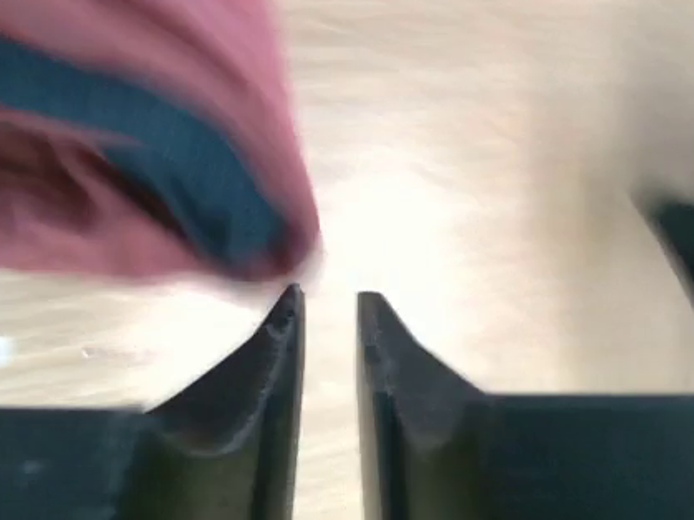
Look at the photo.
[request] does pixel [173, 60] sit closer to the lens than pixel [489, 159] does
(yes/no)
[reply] yes
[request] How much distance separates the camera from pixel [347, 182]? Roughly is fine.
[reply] 14 inches
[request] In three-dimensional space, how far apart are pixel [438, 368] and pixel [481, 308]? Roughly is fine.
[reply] 12 inches
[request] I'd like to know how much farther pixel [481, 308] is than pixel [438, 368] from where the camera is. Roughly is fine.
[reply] 12 inches
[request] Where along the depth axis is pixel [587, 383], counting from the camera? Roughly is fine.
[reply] 17 inches
